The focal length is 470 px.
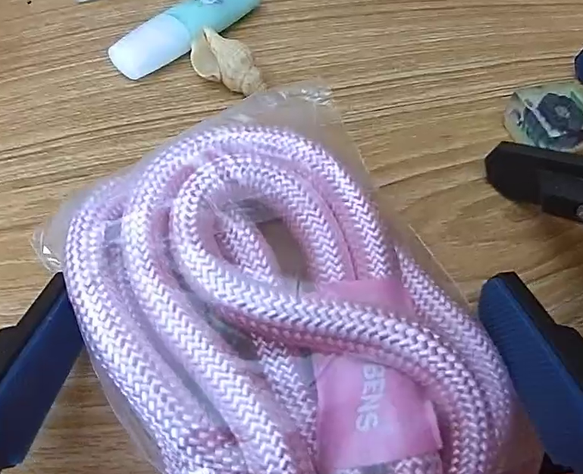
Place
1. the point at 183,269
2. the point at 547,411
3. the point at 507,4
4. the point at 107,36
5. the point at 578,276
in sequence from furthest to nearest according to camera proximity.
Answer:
the point at 507,4 > the point at 107,36 > the point at 578,276 > the point at 183,269 > the point at 547,411

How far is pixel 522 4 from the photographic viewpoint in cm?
20.8

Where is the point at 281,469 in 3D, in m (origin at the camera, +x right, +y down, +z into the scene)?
(-0.002, 0.042, 0.076)

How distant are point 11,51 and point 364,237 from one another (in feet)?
0.612

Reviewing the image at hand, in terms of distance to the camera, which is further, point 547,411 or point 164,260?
point 164,260

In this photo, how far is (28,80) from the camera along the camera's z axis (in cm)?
16.9

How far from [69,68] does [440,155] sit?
0.153 metres

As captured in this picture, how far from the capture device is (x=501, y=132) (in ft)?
0.516

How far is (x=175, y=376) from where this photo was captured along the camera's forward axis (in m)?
0.088

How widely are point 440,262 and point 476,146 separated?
0.050 metres

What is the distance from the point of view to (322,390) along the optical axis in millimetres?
88

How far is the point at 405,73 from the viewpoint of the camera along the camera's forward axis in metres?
0.173

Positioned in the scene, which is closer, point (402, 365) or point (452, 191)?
point (402, 365)

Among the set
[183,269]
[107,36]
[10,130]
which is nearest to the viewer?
[183,269]

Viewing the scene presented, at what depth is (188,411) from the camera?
0.083 metres

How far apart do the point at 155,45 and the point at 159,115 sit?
0.030m

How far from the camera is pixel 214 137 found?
11.4cm

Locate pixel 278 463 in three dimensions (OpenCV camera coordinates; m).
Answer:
(-0.002, 0.041, 0.076)

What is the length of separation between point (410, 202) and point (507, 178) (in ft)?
0.106

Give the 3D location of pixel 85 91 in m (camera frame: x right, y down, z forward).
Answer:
(-0.082, -0.055, 0.165)

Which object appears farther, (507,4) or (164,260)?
(507,4)

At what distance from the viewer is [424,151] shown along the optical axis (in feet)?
0.500

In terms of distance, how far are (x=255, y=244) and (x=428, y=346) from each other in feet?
0.144
